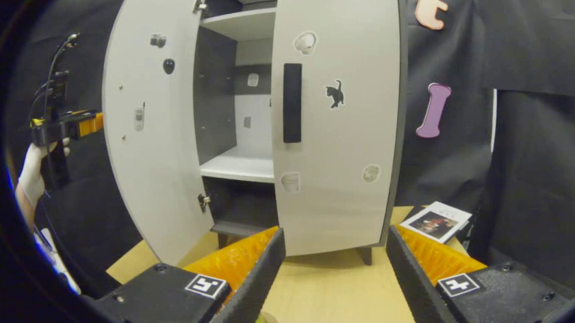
Question: Give me the range from the camera to the booklet seen at (438, 220). Use metres. Answer in a sentence.
Answer: The distance between the camera and the booklet seen at (438, 220) comes out to 0.582 m.

Question: How far is the surface at (253, 217) from where the picture was taken (metres)? Answer in a sentence.
Answer: The z-distance from the camera to the surface at (253, 217) is 0.680 m.

Question: Guess how far the surface at (348, 147) is from the lens. Use metres. Answer in a sentence.
Answer: The camera sees the surface at (348, 147) at a depth of 0.417 m.

Question: Report the depth value at the surface at (519, 155). Use metres. Answer in a sentence.
Answer: The z-distance from the camera to the surface at (519, 155) is 0.490 m.

